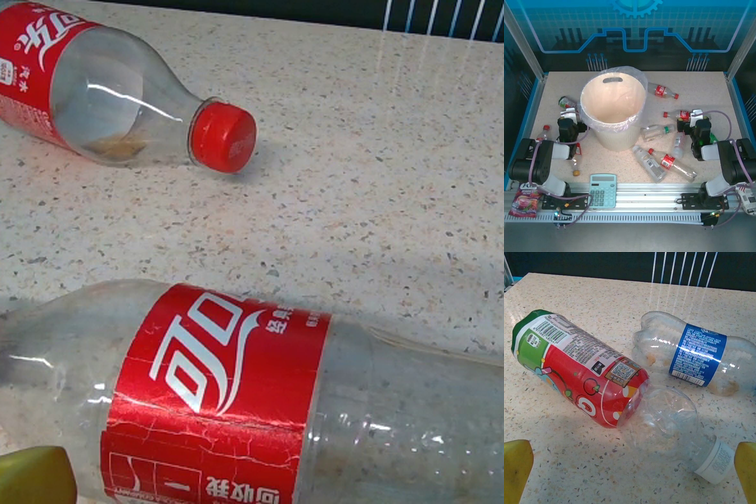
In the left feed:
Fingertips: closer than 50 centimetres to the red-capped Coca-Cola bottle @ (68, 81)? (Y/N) Y
